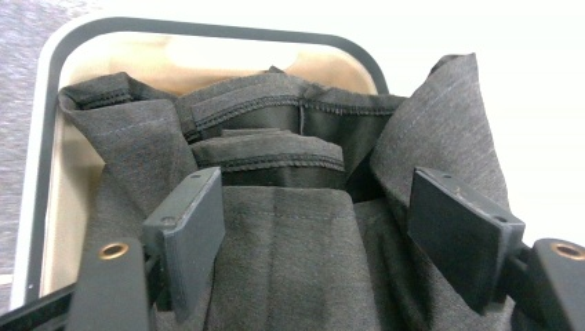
Which is farther from the spot the photo was taken from, the spot at 142,104 or the spot at 155,46? Reply in plain English.
That's the spot at 155,46.

Which is farther from the spot the photo was taken from, the spot at 116,86 or the spot at 429,177? Reply in plain English.
That's the spot at 116,86.

Estimate the distance between the camera and the spot at 242,111. Reply in plain English.
Somewhere near 0.160 metres.

Estimate the real-world distance between the spot at 142,104 and the spot at 429,177. Reply in plain English.
Roughly 0.129 metres in a straight line.

